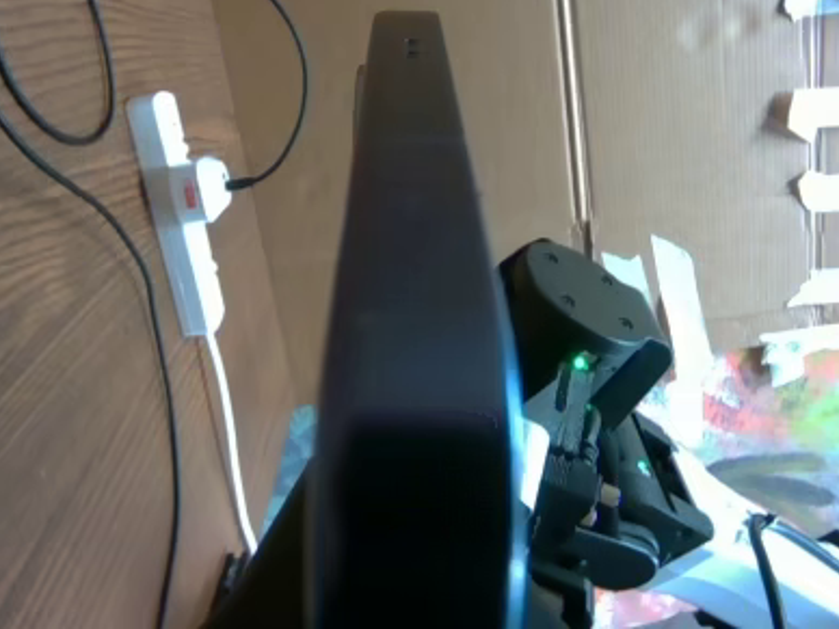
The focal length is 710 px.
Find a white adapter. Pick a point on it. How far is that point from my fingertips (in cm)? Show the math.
Where the fingertips would meet: pixel (354, 490), depth ≈ 9.5 cm
White adapter: pixel (189, 195), depth ≈ 55.8 cm
Forward = object depth - fingertip depth = 55.8 - 9.5 = 46.3 cm
Right of the fingertips ≈ -13.5 cm
Down from the fingertips ≈ -7.0 cm
Straight-line distance = √(forward² + right² + down²) = √(46.3² + (-13.5)² + (-7.0)²) = 48.7 cm
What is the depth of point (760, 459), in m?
1.030
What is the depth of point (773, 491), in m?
1.027
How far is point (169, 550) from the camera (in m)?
0.509
